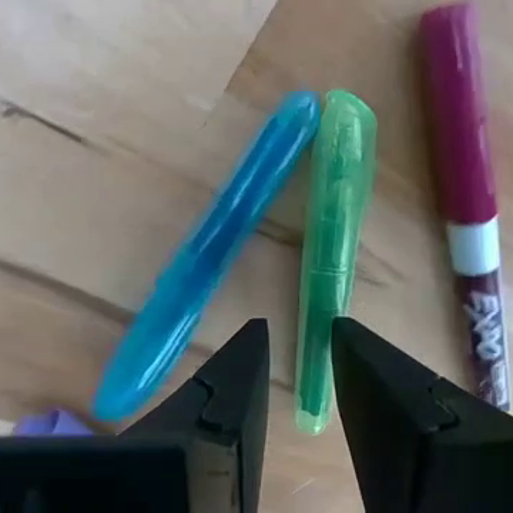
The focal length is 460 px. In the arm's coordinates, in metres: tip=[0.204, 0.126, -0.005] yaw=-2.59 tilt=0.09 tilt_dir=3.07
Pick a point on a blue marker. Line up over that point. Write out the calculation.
Blue marker: at (211, 257)
Going straight down, the gripper lands at: (298, 320)
Gap right in the picture ~ -0.021 m
Gap up in the picture ~ 0.018 m
Picture right, in the arm's axes = (cos(yaw), sin(yaw)) = (cos(-2.59), sin(-2.59)) = (-0.852, -0.524)
Picture up, in the arm's axes = (-sin(yaw), cos(yaw)) = (0.524, -0.852)
Move = gap right * picture right + gap up * picture up = -0.021 * (-0.852, -0.524) + 0.018 * (0.524, -0.852) = (0.027, -0.004) m
Target = tip + move = (0.204, 0.126) + (0.027, -0.004) = (0.231, 0.122) m
Distance to move = sqrt(0.027**2 + (-0.004)**2) = 0.027 m
Already lined up (within 0.02 m)? 0.027 >= 0.02, so no
